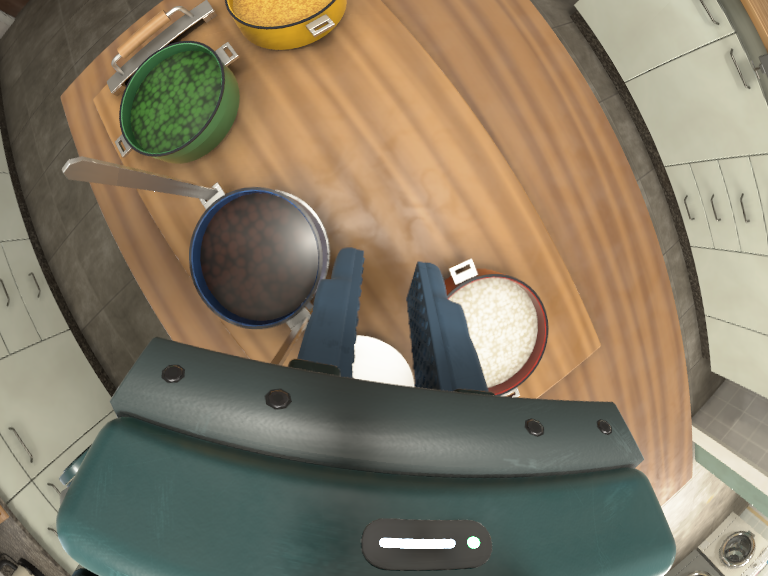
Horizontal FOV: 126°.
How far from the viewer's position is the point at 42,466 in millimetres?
635

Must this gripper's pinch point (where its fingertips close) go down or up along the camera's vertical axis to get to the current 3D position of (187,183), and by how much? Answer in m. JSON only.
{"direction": "up", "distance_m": 0.074}

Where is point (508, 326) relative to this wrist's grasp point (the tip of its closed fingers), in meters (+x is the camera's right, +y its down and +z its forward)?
(0.126, 0.045, 0.187)

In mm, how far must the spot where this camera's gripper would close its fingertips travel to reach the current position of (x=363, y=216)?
208

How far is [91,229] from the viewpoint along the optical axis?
3.686 ft

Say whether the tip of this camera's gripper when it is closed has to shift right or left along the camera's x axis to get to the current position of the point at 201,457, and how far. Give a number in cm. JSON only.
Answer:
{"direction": "left", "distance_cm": 2.8}

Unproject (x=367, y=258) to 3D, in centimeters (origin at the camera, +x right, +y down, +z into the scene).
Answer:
(-1.7, -3.0, 35.6)

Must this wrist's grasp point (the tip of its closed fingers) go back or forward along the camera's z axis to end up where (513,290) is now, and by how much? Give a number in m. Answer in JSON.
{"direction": "forward", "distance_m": 0.182}

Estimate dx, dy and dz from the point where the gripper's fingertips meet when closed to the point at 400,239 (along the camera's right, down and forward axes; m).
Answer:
(0.016, -0.044, 0.202)

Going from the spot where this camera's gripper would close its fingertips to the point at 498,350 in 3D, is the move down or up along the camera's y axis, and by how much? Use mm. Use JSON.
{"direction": "down", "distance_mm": 70}

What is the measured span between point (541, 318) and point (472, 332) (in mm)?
74

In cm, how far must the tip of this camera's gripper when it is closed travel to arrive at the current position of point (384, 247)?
20.6

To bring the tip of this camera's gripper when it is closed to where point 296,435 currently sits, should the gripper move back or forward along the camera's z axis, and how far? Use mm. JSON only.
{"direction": "back", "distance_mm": 101}

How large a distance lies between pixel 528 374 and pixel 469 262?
134 mm

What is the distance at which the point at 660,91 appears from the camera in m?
0.894

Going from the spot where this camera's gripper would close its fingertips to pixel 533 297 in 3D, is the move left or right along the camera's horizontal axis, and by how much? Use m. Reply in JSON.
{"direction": "right", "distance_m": 0.148}

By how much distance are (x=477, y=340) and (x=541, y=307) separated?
73mm

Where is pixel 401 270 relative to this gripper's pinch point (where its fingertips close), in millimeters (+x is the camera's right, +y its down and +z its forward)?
(17, -12, 208)

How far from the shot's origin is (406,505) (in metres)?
0.044

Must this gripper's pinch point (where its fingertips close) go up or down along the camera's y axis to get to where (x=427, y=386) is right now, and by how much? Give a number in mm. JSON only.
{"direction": "down", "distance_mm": 34}
